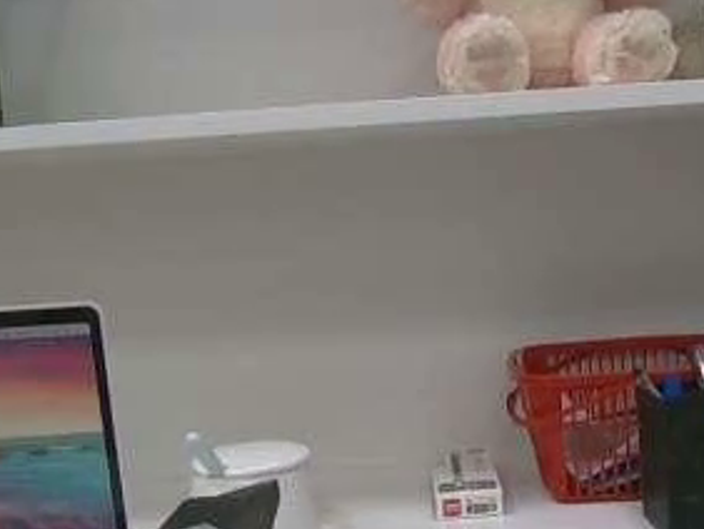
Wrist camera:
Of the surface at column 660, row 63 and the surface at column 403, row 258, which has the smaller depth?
The nearer one is the surface at column 660, row 63.
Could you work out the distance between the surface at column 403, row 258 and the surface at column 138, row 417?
About 12.6 inches apart.
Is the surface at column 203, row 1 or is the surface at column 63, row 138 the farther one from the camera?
The surface at column 203, row 1 is deeper.
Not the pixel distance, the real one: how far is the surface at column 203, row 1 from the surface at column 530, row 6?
It comes to 13.8 inches.
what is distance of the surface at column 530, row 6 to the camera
The camera is 32.0 inches from the surface at column 530, row 6.
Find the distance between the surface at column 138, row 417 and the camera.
The depth is 40.7 inches.
